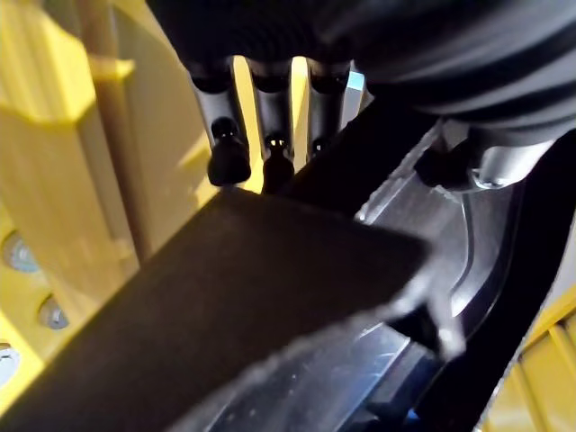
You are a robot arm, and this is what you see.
[INFO] distance from camera to point (42,167): 0.131 m
[INFO] distance from camera to point (248,290): 0.062 m
[INFO] distance from camera to point (276,284): 0.065 m
[INFO] distance from camera to point (208,418): 0.065 m
